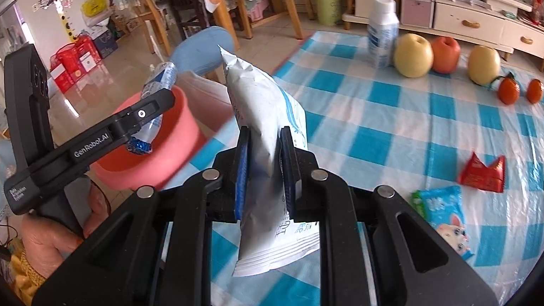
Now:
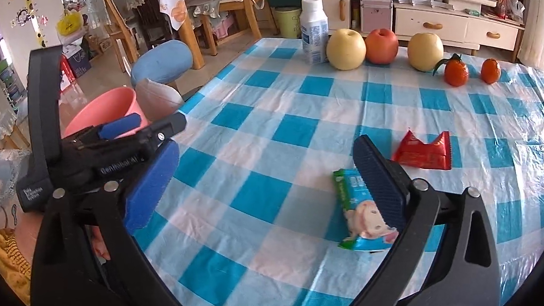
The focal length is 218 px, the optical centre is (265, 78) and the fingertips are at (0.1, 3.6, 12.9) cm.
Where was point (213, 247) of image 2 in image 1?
[294, 274]
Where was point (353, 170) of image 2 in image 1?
[428, 192]
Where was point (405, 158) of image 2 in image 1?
[469, 180]
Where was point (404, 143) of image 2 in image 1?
[470, 165]
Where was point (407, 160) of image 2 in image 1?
[470, 181]
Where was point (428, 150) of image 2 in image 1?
[488, 174]
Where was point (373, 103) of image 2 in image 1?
[439, 118]
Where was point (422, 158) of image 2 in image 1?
[482, 181]
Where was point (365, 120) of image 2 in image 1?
[434, 137]
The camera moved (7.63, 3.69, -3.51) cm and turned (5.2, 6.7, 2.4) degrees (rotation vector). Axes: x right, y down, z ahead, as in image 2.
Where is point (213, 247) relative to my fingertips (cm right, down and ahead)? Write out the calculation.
Same point in image 1: (294, 274)
Lens distortion: too large to triangulate
Estimated depth: about 17.4 cm
Right of the camera: about -5.5 cm
Down from the camera: about 17.9 cm
Offset = (right, down, depth) - fingertips = (-5.5, 17.9, 17.4) - (0.1, 3.6, 12.9) = (-5.6, 14.3, 4.5) cm
If I closed now, would that point be between the fingertips? no
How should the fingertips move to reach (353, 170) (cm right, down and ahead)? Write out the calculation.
Same point in image 1: (428, 192)
Lens distortion: too large to triangulate
Estimated depth: about 22.1 cm
Right of the camera: about 10.2 cm
Down from the camera: about 10.7 cm
Offset = (right, down, depth) - fingertips = (10.2, 10.7, 22.1) - (0.1, 3.6, 12.9) = (10.1, 7.1, 9.2) cm
If I closed now, would that point be between the fingertips? no
